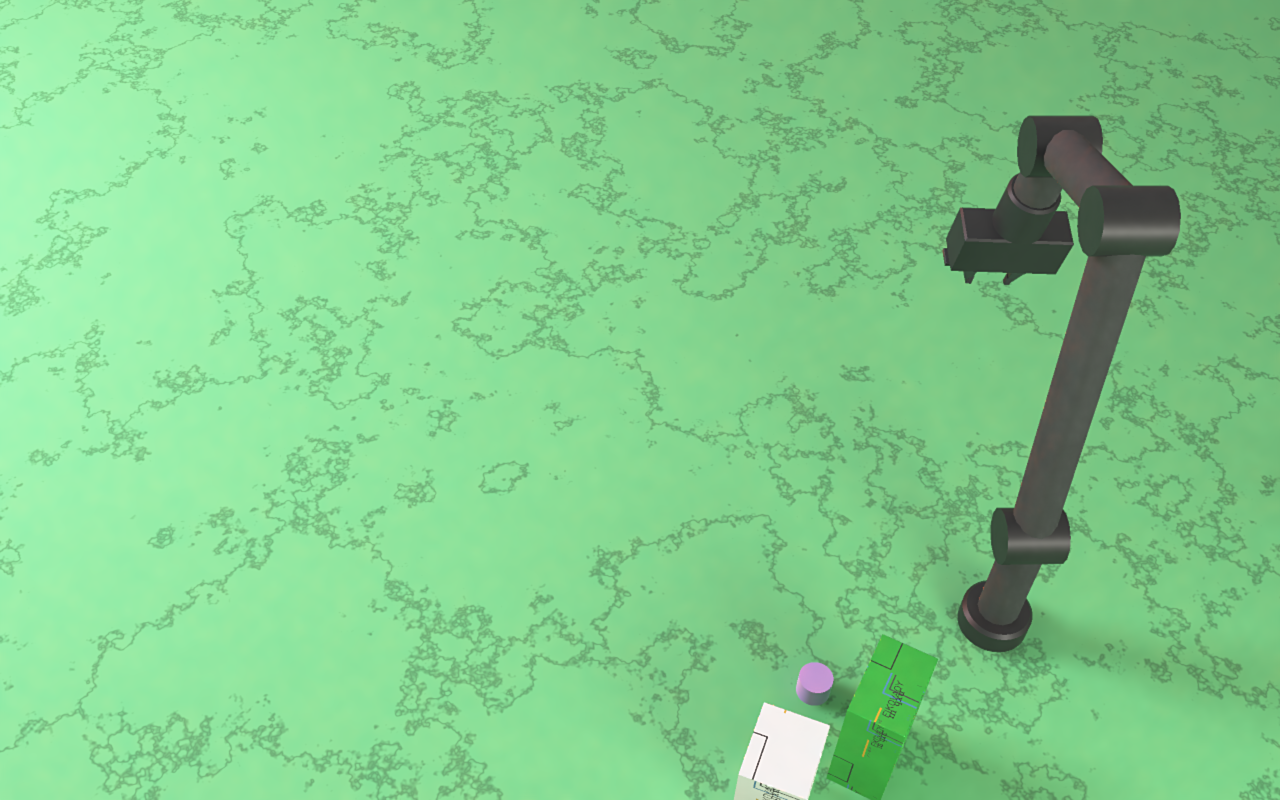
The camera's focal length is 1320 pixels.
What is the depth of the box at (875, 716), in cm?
121.8
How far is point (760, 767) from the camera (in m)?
1.25
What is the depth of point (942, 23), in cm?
228.5
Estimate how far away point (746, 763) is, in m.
1.25
